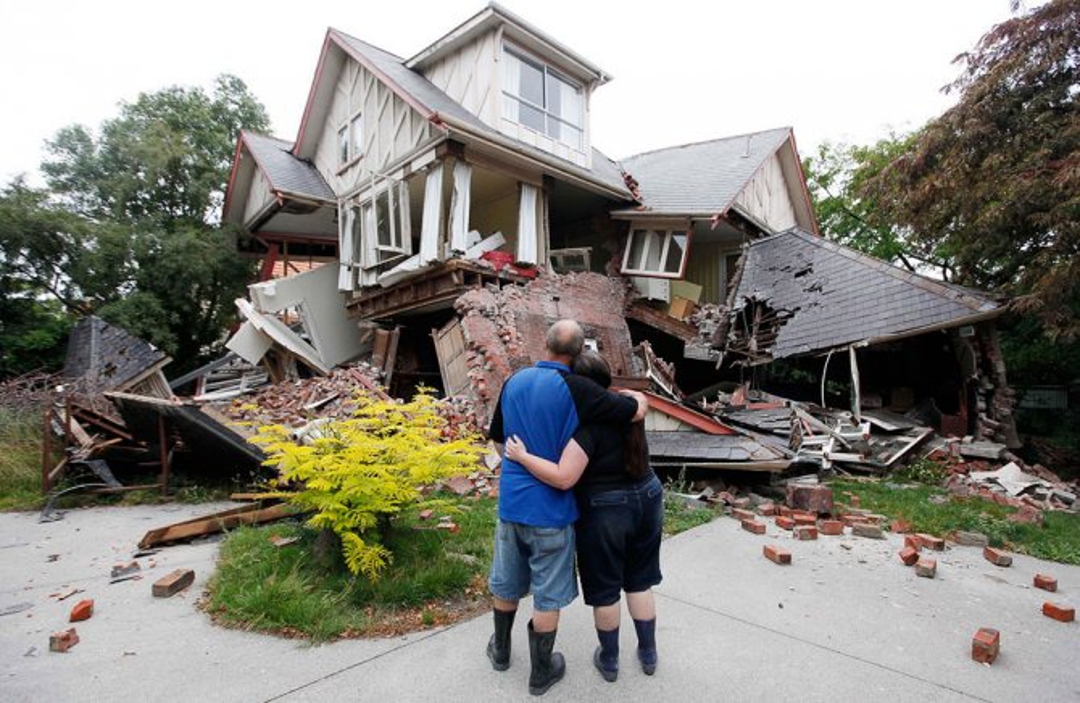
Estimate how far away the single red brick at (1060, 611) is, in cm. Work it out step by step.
Edge pixels: (1041, 608), (1075, 616)
Physical size ≈ 21.5 cm
Apparent size = sqrt((1075 - 1041)^2 + (616 - 608)^2) = 35 px
Focal length ≈ 520 px
Depth = focal length * physical size / apparent size = 520 * 21.5 / 35 = 319.4 cm
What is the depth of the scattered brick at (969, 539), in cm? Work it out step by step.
Edge pixels: (953, 537), (988, 540)
Physical size ≈ 31.2 cm
Apparent size = sqrt((988 - 953)^2 + (540 - 537)^2) = 35 px
Depth = focal length * physical size / apparent size = 520 * 31.2 / 35 = 463.5 cm
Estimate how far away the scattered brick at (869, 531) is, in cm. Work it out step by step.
Edge pixels: (850, 528), (883, 532)
Physical size ≈ 29.8 cm
Apparent size = sqrt((883 - 850)^2 + (532 - 528)^2) = 33 px
Depth = focal length * physical size / apparent size = 520 * 29.8 / 33 = 469.6 cm
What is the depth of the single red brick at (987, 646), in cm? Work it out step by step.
Edge pixels: (985, 627), (985, 664)
Physical size ≈ 18.8 cm
Apparent size = 664 - 627 = 37 px
Depth = focal length * physical size / apparent size = 520 * 18.8 / 37 = 264.2 cm
